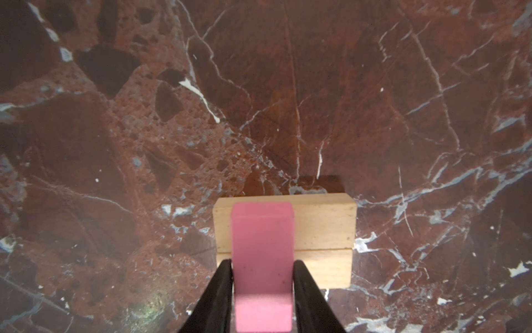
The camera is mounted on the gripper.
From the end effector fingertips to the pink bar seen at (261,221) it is 0.031 m.
